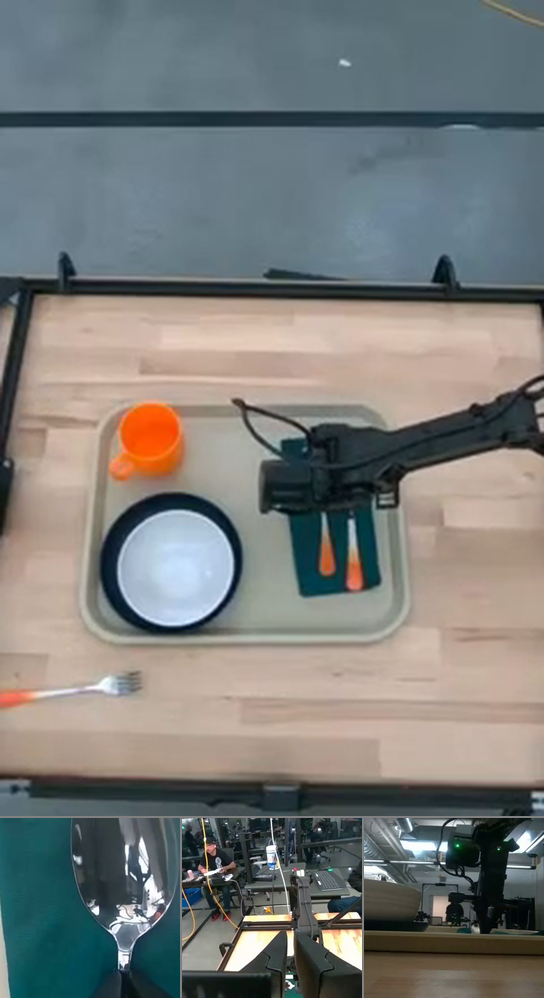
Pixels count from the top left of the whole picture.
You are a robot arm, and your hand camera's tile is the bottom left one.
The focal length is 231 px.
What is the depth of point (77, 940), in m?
0.104
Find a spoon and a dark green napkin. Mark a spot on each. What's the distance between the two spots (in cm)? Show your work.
Spoon: at (125, 878), depth: about 9.5 cm
Dark green napkin: at (40, 921), depth: about 10.4 cm
Gap in the image plane: about 4.1 cm
Depth gap = 10.4 - 9.5 = 0.9 cm
Distance = sqrt(gap in the image plane^2 + depth gap^2) = sqrt(4.1^2 + 0.9^2) = 4.2 cm
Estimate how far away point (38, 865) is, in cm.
10.0
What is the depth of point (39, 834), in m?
0.098
